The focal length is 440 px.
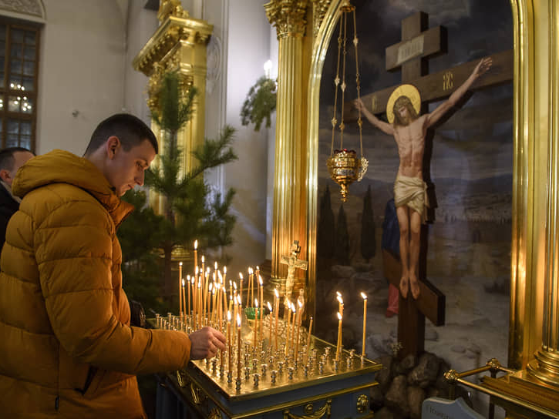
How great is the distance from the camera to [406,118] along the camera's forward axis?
2890 mm

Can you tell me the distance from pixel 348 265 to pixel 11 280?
8.29 feet

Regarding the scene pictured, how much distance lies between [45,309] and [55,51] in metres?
9.93

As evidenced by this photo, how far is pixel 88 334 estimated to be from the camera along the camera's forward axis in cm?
122

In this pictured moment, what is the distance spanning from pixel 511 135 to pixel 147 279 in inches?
120

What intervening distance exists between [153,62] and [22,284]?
21.6 feet

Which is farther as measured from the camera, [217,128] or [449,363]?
[217,128]

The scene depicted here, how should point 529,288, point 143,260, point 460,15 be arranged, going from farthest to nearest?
point 143,260
point 460,15
point 529,288

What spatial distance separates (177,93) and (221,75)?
5.07 feet

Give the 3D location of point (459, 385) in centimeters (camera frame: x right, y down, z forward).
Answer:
(101, 99, 249)

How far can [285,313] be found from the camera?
3340mm

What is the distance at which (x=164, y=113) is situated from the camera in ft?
12.8

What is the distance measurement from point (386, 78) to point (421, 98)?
0.44 meters

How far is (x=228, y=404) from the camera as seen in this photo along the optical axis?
1633 millimetres

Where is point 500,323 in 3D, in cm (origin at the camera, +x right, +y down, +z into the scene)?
(114, 59, 229)

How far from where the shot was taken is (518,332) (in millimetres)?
2172

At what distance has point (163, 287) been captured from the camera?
169 inches

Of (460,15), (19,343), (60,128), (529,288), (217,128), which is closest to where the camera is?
(19,343)

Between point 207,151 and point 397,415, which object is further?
point 207,151

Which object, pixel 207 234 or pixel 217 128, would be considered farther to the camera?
pixel 217 128

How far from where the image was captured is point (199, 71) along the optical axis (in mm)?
5812

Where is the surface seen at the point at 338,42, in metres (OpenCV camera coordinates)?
(0.48, -1.38, 3.63)

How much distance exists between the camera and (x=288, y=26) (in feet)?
13.4
